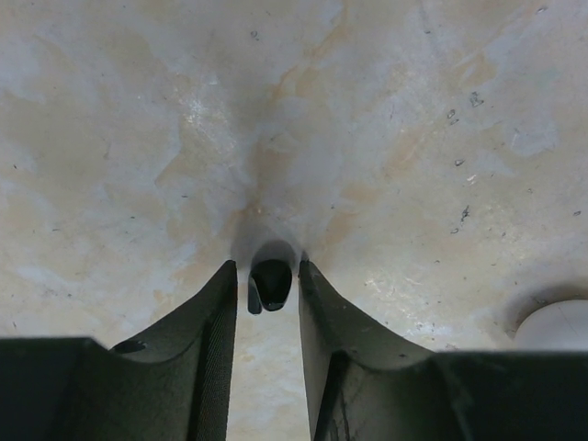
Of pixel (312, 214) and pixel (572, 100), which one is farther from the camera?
pixel (312, 214)
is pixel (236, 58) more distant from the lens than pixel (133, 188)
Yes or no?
no
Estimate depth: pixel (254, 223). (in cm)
13.9 cm
